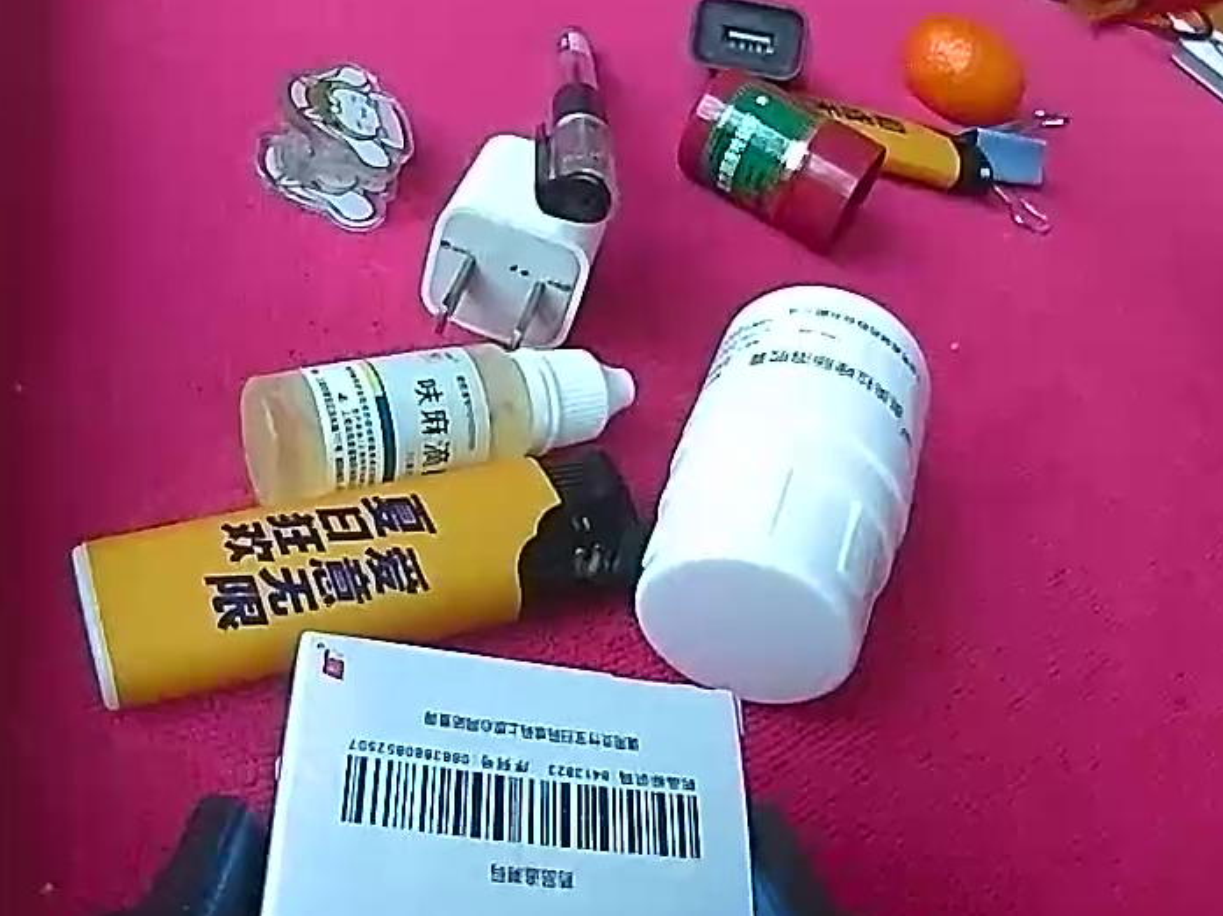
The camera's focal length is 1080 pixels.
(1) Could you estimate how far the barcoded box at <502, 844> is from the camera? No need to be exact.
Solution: The barcoded box at <502, 844> sits about 0.10 metres away.
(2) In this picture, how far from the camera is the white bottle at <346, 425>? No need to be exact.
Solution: Around 0.15 metres.
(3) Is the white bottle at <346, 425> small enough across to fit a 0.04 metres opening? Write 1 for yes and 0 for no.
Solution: 1
